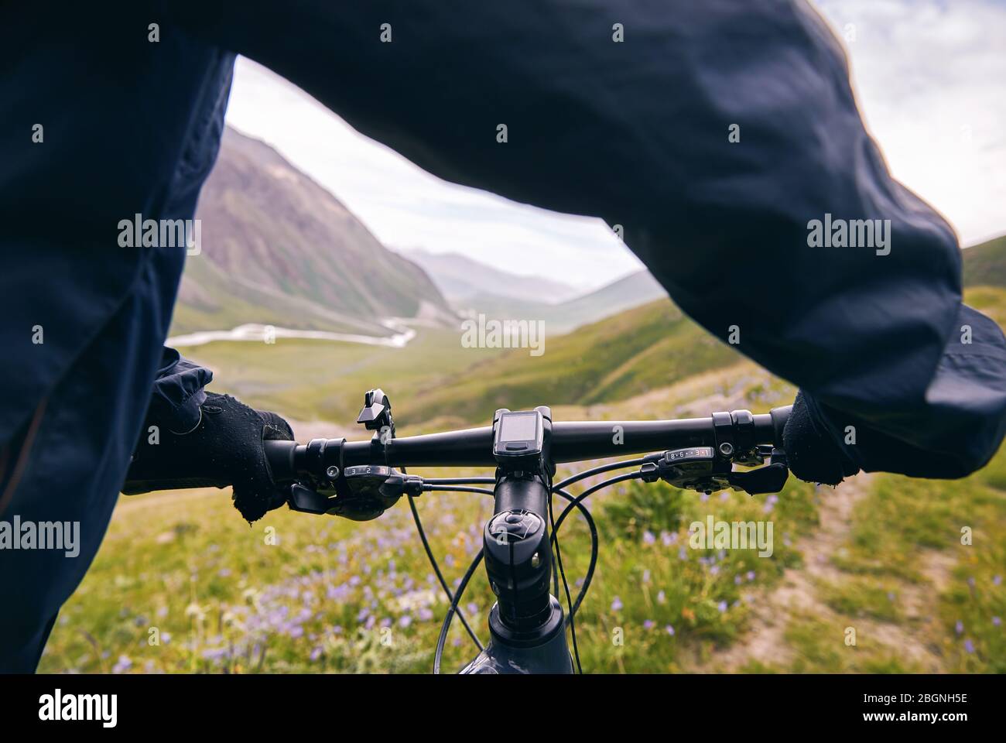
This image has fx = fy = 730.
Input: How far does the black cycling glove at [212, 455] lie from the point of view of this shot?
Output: 26.2 inches
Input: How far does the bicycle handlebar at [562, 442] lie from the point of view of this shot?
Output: 25.5 inches
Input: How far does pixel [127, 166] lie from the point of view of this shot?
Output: 17.4 inches
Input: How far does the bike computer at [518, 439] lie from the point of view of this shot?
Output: 23.9 inches
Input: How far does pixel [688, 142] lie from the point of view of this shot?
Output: 13.8 inches
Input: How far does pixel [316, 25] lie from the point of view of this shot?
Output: 13.8 inches
